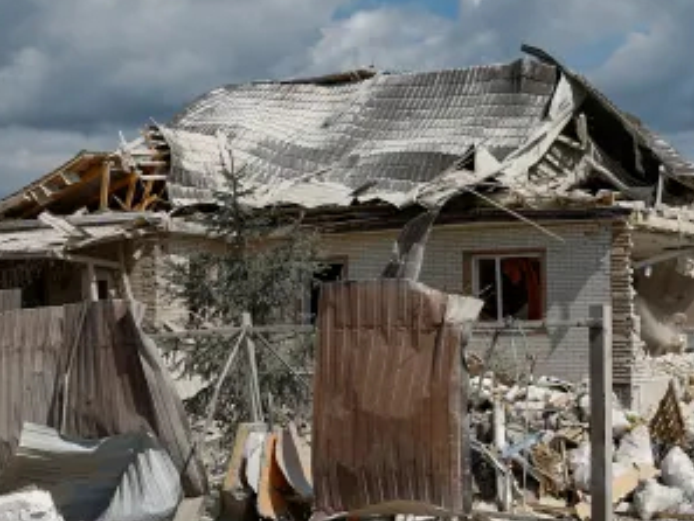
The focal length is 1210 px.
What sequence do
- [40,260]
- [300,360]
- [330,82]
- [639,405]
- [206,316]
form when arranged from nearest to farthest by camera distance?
[300,360] < [206,316] < [639,405] < [40,260] < [330,82]

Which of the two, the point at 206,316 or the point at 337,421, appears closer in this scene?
the point at 337,421

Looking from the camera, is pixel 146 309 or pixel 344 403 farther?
pixel 146 309

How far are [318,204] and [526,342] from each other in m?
3.25

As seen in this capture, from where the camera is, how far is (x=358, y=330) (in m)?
7.58

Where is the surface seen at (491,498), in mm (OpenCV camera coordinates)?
(1144, 1879, 9426)

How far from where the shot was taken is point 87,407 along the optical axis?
937cm

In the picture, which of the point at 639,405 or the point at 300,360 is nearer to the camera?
the point at 300,360

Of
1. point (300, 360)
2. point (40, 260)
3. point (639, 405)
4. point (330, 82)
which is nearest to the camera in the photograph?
point (300, 360)

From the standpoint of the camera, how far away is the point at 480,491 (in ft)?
31.2

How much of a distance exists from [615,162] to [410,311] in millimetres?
12169

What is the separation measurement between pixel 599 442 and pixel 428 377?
1.09 metres

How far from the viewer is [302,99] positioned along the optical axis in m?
23.0

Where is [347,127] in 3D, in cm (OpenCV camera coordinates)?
(3, -227, 2101)

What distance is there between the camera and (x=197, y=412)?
30.7 feet

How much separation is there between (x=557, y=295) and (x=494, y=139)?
3.68 m

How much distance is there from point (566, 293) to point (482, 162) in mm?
2300

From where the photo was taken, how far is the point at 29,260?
725 inches

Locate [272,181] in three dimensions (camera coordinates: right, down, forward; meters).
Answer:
(-1.14, -1.23, 19.23)

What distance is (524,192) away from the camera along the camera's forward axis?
1553 centimetres

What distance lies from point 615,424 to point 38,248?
840 cm

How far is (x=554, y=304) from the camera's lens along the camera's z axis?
1554 centimetres

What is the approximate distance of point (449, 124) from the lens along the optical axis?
19.6 metres
